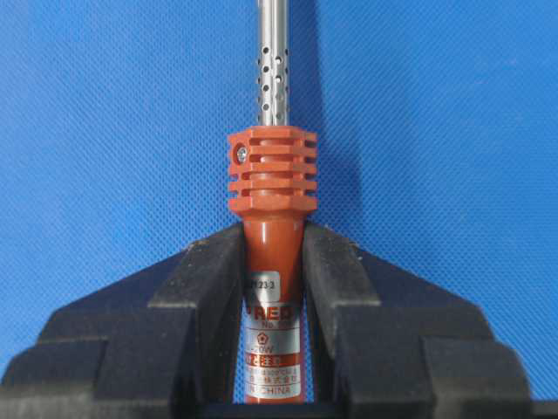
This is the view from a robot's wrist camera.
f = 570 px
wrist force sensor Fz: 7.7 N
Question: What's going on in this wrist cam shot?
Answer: A red-handled soldering iron with a perforated metal barrel lies on a blue surface, with dark gripper fingers on either side of its handle.

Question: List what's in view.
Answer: Soldering iron, blue surface, black gripper fingers.

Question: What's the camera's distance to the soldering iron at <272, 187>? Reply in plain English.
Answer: The camera is 14 centimetres from the soldering iron at <272, 187>.

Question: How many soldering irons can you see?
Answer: There is one soldering iron.

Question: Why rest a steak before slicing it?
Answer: Resting lets the juices settle so less runs out when you cut it.

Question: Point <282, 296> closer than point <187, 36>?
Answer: yes

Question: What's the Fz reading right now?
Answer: The wrist force sensor reads 7.7 N on Fz.

